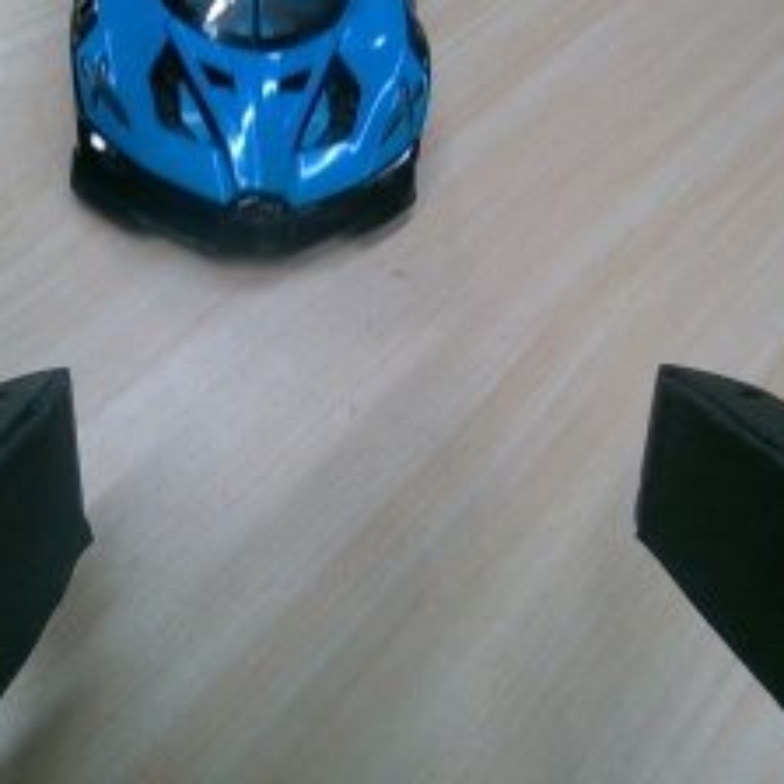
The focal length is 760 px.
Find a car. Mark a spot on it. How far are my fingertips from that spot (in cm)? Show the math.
Where the fingertips would meet: pixel (352, 415), depth ≈ 11.4 cm
Car: pixel (253, 54), depth ≈ 14.0 cm
Ahead = object depth - fingertip depth = 14.0 - 11.4 = 2.6 cm
Right of the fingertips ≈ -1.6 cm
Down from the fingertips ≈ -6.5 cm
Distance = sqrt(ahead^2 + right^2 + down^2) = sqrt(2.6^2 + (-1.6)^2 + (-6.5)^2) = 7.2 cm
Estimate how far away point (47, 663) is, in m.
0.111
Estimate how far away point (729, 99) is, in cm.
19.6
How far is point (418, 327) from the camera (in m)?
0.148
